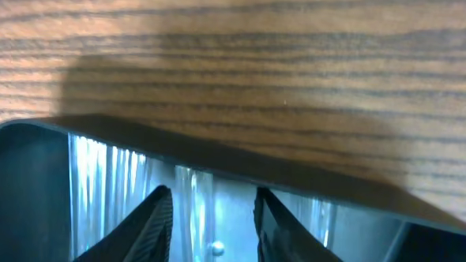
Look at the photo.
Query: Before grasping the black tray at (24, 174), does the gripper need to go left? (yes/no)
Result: Yes.
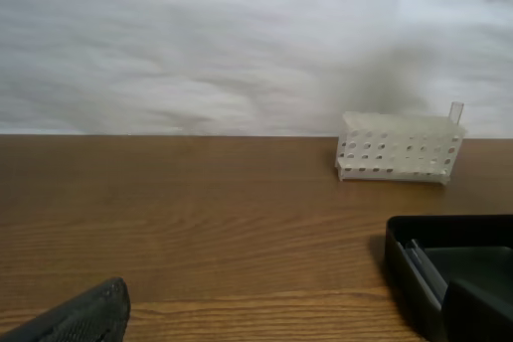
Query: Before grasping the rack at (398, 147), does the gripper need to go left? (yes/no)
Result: No.
